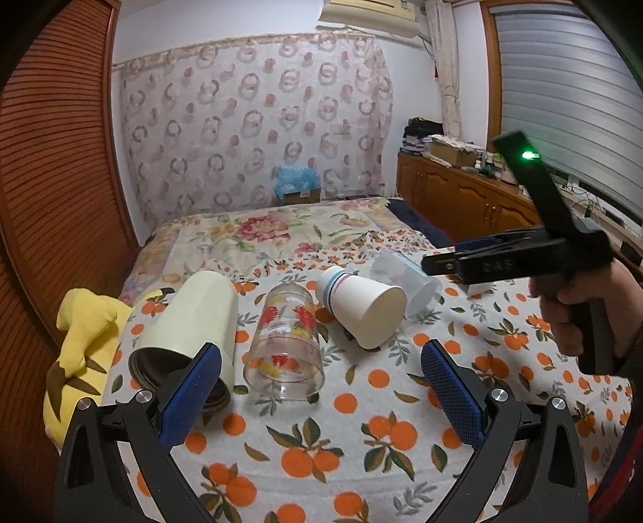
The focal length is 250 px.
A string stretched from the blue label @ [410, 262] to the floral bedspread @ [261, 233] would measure 36.4 inches.
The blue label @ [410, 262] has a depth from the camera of 11.3 inches.
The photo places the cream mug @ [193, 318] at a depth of 7.1 inches.
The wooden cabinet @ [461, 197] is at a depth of 57.3 inches.
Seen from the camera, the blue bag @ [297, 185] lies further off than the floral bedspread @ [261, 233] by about 31.8 inches.
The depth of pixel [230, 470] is 5.5 inches.
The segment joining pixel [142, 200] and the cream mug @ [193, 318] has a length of 85.3 inches.
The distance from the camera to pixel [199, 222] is 46.9 inches.
